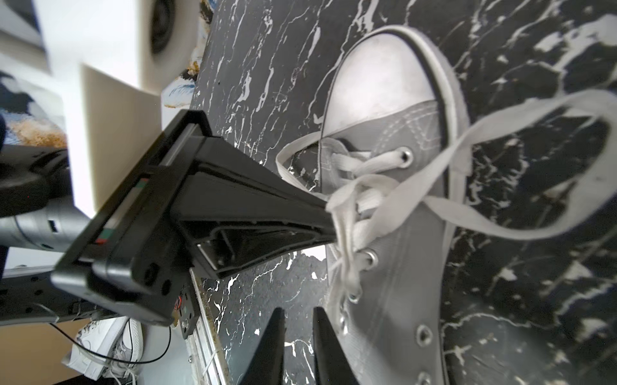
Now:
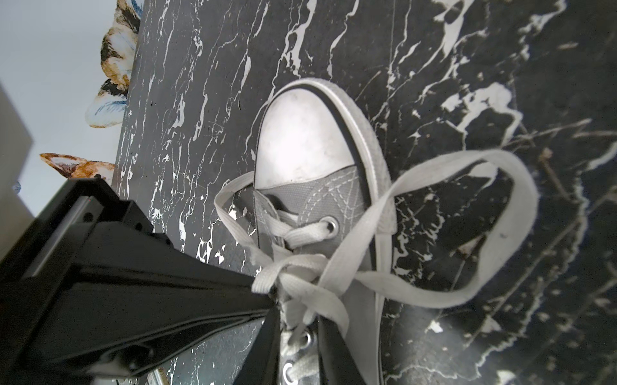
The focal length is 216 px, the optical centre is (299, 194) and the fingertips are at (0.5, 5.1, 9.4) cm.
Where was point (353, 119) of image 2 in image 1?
[436, 58]
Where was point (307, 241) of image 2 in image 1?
[380, 168]
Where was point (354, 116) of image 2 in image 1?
[436, 56]
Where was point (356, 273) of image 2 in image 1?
[427, 196]
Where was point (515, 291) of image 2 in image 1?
[614, 235]
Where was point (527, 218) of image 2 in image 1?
out of view
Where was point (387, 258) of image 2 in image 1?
[460, 196]
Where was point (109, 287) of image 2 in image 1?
[220, 180]
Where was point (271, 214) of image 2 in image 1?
[342, 152]
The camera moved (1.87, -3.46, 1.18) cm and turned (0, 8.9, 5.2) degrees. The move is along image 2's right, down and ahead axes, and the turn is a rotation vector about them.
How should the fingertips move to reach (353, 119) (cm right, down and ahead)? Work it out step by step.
Match in image 1: (436, 58)
Lens distortion: small
Corrected for the turn = (436, 58) rotated by (0, -8.9, -5.2) degrees = (381, 59)
Parallax in y = 59 - 119 = -60 px
Pixels from centre = 59 - 194 = -135 px
Depth = (focal length · move down - pixels from centre · move ahead) / parallax = (216 · (-3.46) - (-135) · 1.18) / (-60) = (-747.36 - (-159.3)) / (-60) = -588.06 / (-60) = 9.8 cm
Right of the camera ≈ 2.5 cm
Down from the camera ≈ -3.2 cm
From the fingertips = (right, down, depth) - fingertips = (2.5, -3.2, 9.8) - (0.5, 5.1, 9.4) = (2.0, -8.3, 0.4) cm
If I closed now, would that point be between the fingertips? no
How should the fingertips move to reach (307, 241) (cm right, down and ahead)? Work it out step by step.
Match in image 1: (380, 168)
Lens distortion: small
Corrected for the turn = (380, 168) rotated by (0, -8.9, -5.2) degrees = (341, 164)
Parallax in y = 164 - 241 = -77 px
Pixels from centre = 164 - 194 = -30 px
Depth = (focal length · move down - pixels from centre · move ahead) / parallax = (216 · (-3.46) - (-30) · 1.18) / (-77) = (-747.36 - (-35.4)) / (-77) = -711.96 / (-77) = 9.2 cm
Right of the camera ≈ 0.3 cm
Down from the camera ≈ 1.8 cm
From the fingertips = (right, down, depth) - fingertips = (0.3, 1.8, 9.2) - (0.5, 5.1, 9.4) = (-0.2, -3.3, -0.2) cm
If I closed now, would that point be between the fingertips? no
